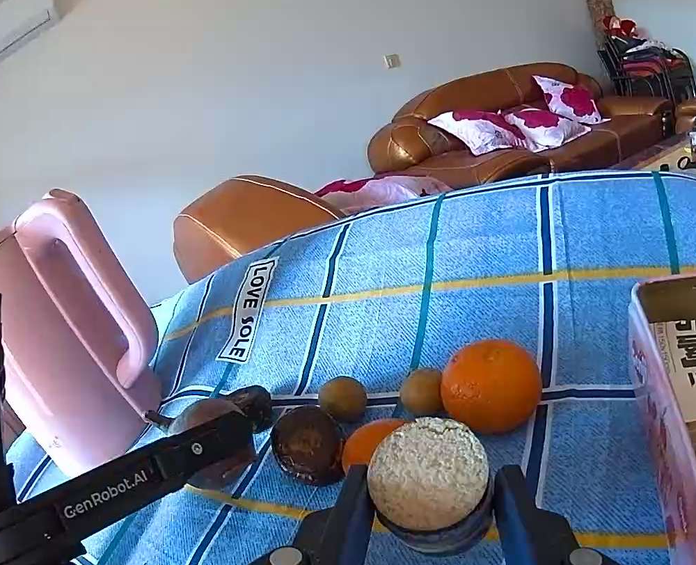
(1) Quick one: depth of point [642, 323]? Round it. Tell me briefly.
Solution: From the lens, point [642, 323] is about 14 centimetres away.
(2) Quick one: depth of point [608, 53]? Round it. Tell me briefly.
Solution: From the lens, point [608, 53] is about 285 centimetres away.
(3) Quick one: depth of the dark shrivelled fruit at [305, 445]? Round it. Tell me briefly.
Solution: From the lens, the dark shrivelled fruit at [305, 445] is about 20 centimetres away.
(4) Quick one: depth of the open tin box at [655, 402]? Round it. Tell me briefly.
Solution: From the lens, the open tin box at [655, 402] is about 12 centimetres away.
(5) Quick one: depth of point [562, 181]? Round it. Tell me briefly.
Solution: From the lens, point [562, 181] is about 26 centimetres away.
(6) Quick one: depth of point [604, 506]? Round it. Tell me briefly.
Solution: From the lens, point [604, 506] is about 12 centimetres away.
